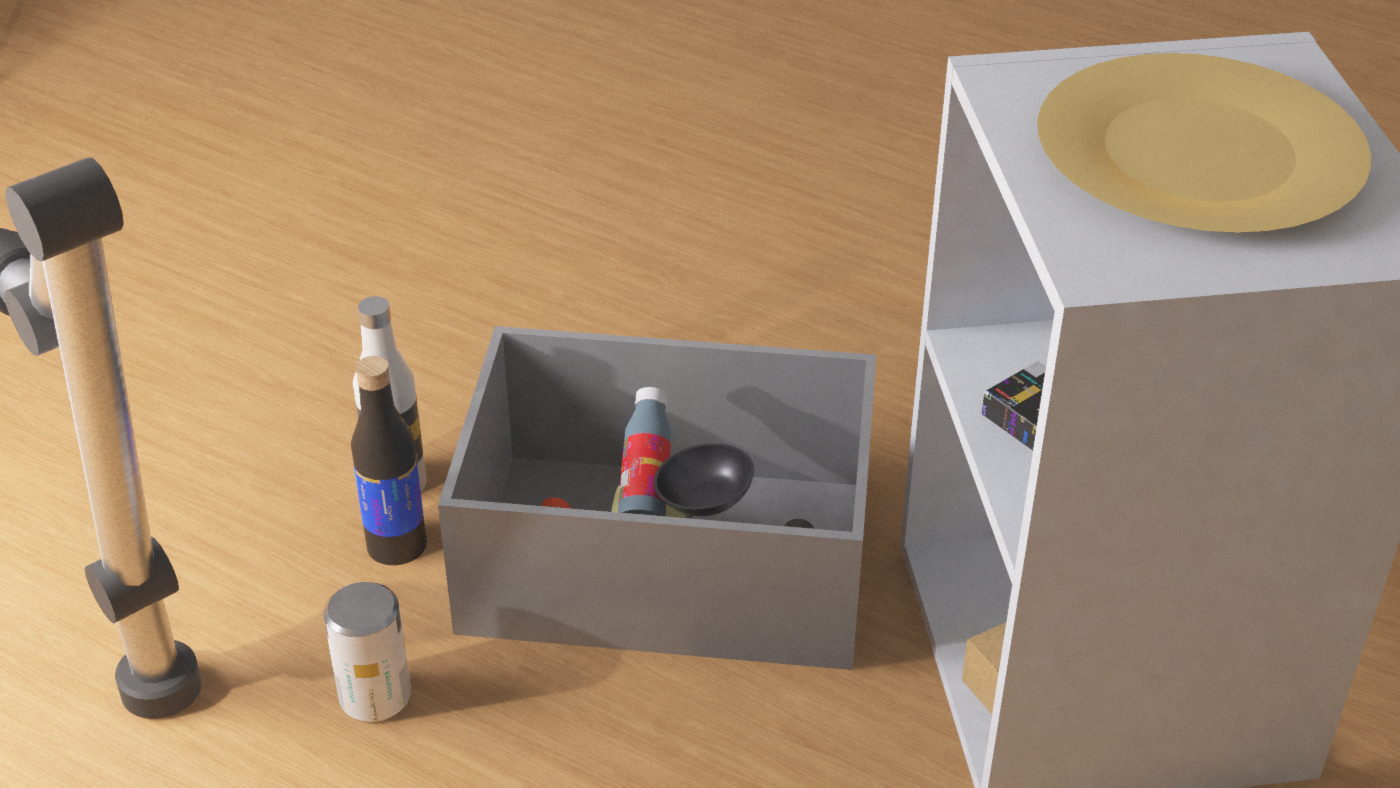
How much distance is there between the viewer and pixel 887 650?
181.2 centimetres

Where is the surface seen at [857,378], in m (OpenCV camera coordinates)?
(0.155, -0.015, 1.890)

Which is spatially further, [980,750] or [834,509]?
[834,509]

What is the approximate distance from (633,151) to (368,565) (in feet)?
2.565

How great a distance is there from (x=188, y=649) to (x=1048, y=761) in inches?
30.79

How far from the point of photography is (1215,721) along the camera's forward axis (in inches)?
63.95

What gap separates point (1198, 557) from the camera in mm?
1487

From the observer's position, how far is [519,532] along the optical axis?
172.6 cm

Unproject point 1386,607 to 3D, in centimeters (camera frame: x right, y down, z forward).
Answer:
(66.4, 20.7, 185.6)

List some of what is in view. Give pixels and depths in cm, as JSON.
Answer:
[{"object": "bottle", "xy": [645, 454], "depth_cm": 180.3}]

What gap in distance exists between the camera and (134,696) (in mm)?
1725

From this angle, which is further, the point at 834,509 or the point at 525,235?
the point at 525,235

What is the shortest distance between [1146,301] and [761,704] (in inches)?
24.46

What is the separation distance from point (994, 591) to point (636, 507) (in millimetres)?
361

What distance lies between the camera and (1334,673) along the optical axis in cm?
160.4

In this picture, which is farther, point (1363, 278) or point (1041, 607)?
point (1041, 607)

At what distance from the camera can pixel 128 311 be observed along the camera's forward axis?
220.5 centimetres

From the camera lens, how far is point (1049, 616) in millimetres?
1508
